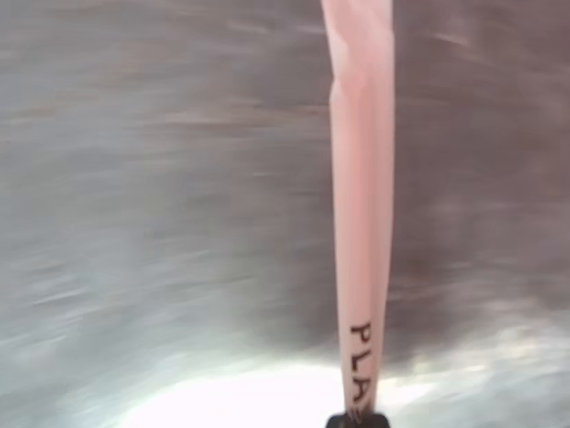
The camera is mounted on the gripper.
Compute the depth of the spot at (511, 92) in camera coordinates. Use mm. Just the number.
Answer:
101
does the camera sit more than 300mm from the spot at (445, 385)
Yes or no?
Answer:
no
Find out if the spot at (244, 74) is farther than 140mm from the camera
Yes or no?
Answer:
no
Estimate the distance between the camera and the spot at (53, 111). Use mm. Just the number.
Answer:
122
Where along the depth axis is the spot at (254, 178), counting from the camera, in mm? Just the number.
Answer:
116
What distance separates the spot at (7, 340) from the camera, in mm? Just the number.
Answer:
137
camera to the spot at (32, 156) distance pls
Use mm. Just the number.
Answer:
125
